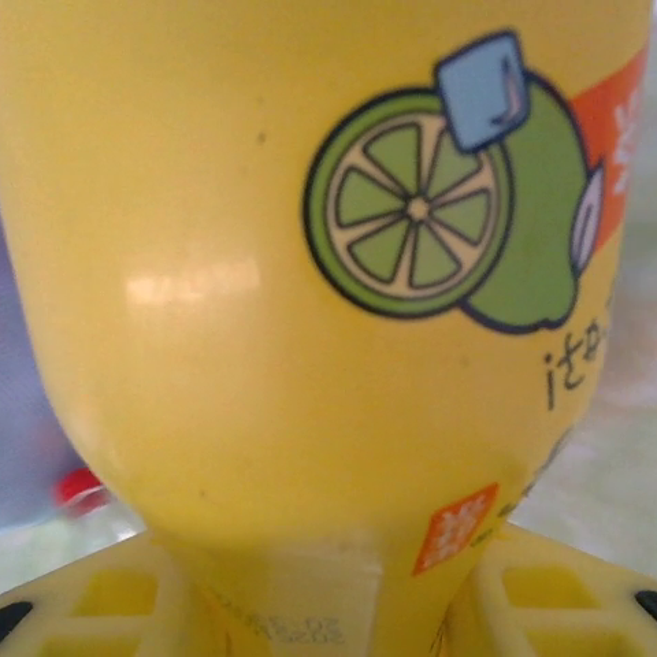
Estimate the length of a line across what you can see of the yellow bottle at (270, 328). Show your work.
Real size ~ 7.0 cm
Edges: (30, 328), (607, 328)
Size in the image = 607 - 30 = 577 px
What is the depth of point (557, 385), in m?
0.06
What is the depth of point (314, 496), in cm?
5.4
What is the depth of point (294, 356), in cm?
5.1
